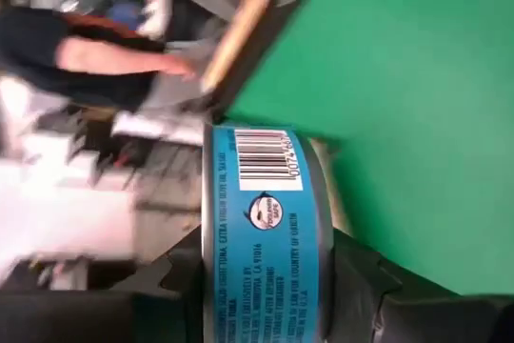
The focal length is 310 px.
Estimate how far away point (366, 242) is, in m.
0.295
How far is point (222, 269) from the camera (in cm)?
7.4
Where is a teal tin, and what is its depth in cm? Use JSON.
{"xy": [266, 223], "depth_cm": 7.8}
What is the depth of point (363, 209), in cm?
30.4
